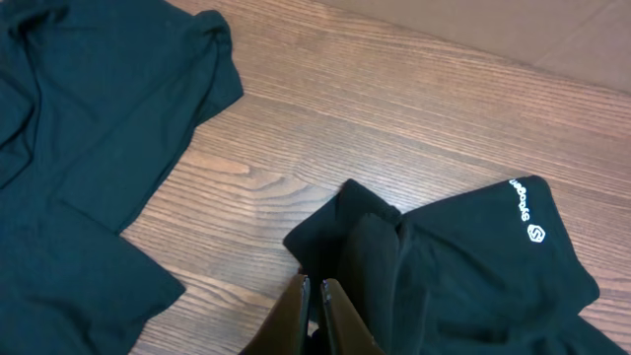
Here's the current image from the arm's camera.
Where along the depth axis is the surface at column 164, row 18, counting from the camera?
38.9 cm from the camera.
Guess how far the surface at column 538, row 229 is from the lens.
Estimated at 35.2 cm.
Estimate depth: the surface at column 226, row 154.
35.6 cm or so.
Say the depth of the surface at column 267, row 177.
Estimated at 35.3 cm.
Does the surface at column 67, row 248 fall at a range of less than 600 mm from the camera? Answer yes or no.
yes
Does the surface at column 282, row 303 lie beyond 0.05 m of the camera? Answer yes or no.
yes
